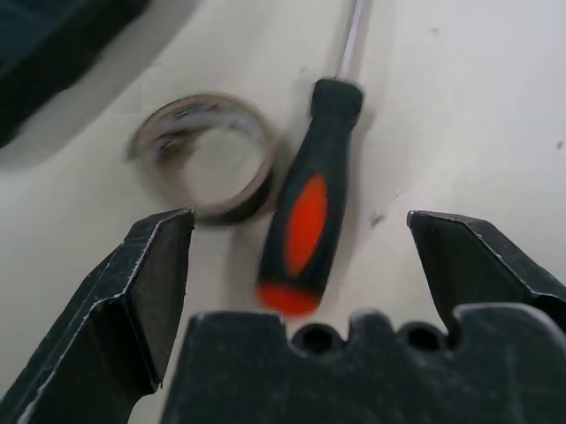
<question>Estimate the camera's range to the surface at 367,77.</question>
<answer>15.6cm</answer>
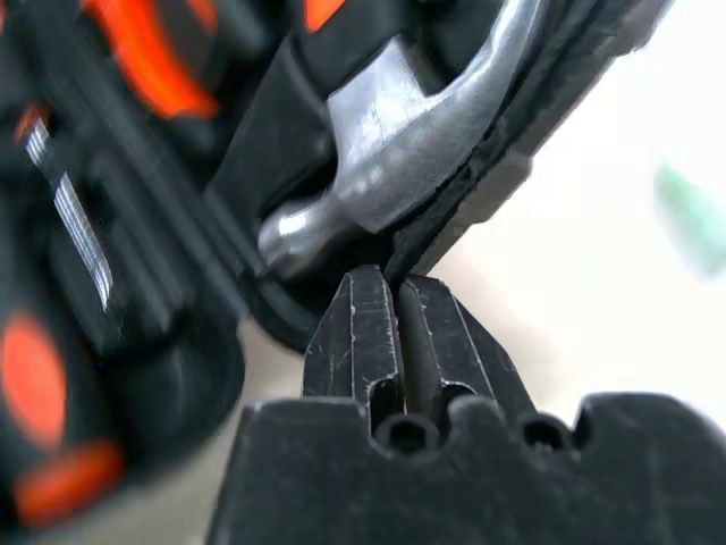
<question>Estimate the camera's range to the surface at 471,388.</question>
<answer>6.5cm</answer>
